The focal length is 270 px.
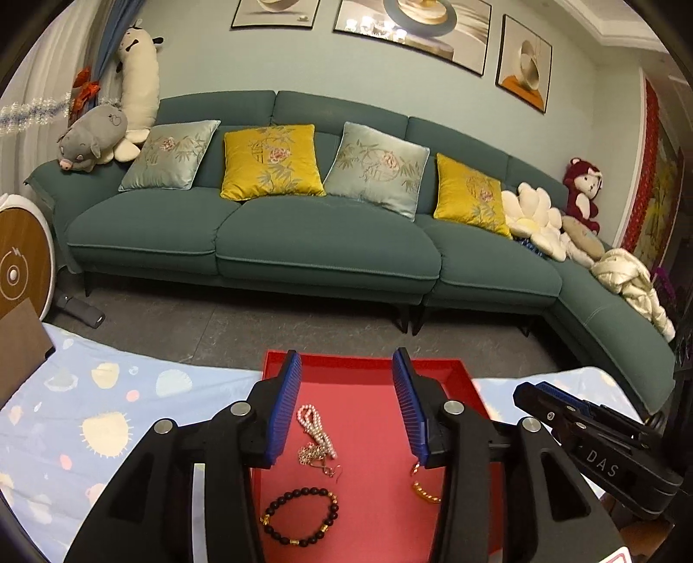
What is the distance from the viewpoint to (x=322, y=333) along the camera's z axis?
97.4cm

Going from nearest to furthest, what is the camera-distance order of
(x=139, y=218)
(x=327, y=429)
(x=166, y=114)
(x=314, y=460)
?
1. (x=314, y=460)
2. (x=327, y=429)
3. (x=139, y=218)
4. (x=166, y=114)

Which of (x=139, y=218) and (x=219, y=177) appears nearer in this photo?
(x=139, y=218)

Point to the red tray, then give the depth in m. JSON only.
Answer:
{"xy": [466, 381], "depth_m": 0.296}

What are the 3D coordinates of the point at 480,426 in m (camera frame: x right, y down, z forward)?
(0.041, 0.042, 0.069)

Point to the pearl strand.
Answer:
[314,427]

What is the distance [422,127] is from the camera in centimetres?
122.4

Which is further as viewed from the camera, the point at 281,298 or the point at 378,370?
the point at 281,298

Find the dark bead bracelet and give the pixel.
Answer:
(301,516)

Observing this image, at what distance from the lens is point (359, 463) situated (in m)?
0.229

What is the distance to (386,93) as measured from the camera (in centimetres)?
119.7

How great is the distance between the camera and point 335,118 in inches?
45.12

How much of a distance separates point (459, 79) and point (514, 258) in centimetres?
120.2

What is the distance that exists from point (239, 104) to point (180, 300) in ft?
3.281

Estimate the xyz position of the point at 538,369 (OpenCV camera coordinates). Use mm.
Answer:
(878, 362, 974)

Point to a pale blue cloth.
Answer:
(87, 416)

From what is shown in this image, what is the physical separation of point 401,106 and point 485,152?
1.852ft

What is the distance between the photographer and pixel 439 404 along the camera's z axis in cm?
8.4

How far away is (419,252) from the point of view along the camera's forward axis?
0.829 meters

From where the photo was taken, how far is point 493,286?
2.845 ft

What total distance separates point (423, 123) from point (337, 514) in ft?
5.214
